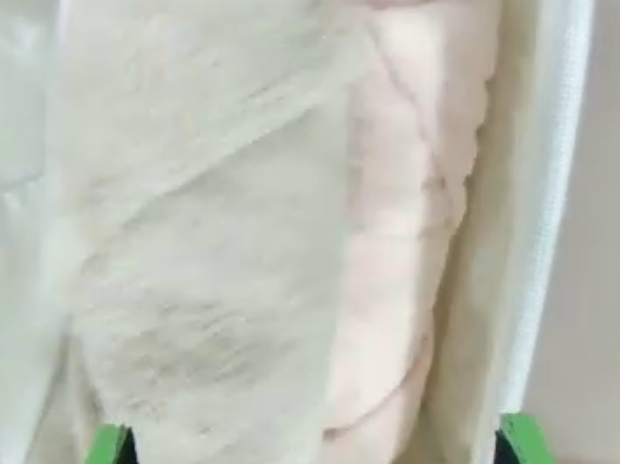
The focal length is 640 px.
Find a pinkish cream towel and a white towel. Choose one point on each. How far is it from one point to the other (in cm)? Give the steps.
Pinkish cream towel: at (419, 109), depth ≈ 21.0 cm
White towel: at (221, 323), depth ≈ 18.0 cm
Offset across the image ≈ 9.3 cm
Depth offset = 21.0 - 18.0 = 3.0 cm
Straight-line distance = √(offset across the image² + depth offset²) = √(9.3² + 3.0²) = 9.8 cm
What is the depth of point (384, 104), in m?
0.209
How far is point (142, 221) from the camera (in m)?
0.176
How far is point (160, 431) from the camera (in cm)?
18.5
